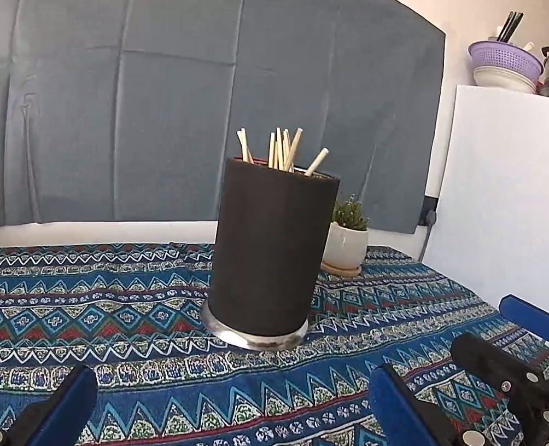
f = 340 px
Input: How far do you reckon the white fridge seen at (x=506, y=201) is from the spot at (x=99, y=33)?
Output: 961 millimetres
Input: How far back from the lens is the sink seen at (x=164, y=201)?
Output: I'd need a view that shows the sink, and this one doesn't.
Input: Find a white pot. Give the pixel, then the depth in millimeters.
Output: (x=346, y=244), 516 millimetres
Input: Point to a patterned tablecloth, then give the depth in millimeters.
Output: (x=14, y=310), 258 millimetres
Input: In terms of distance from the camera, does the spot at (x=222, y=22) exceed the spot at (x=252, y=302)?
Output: yes
